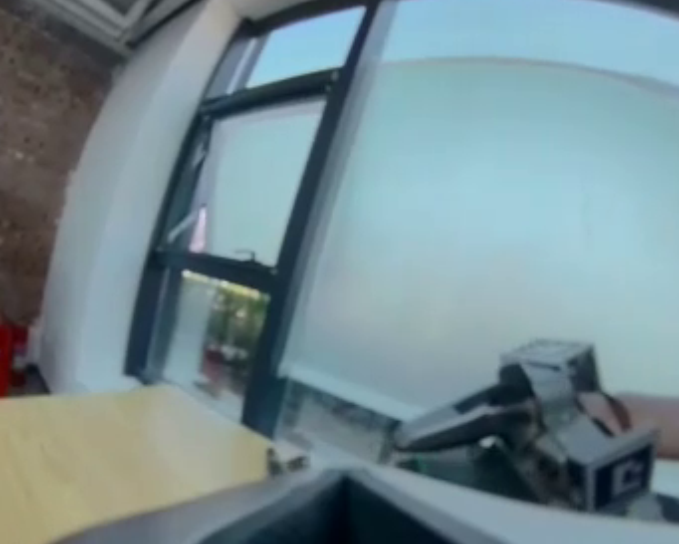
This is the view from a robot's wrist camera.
<question>What's the distance from my viewpoint to the spot at x=76, y=371?</question>
<answer>1.1 m.</answer>
<question>What's the distance from my viewpoint to the spot at x=331, y=202?</question>
<answer>1.1 m.</answer>
<question>What's the distance from my viewpoint to the spot at x=279, y=222?</question>
<answer>1.3 m.</answer>
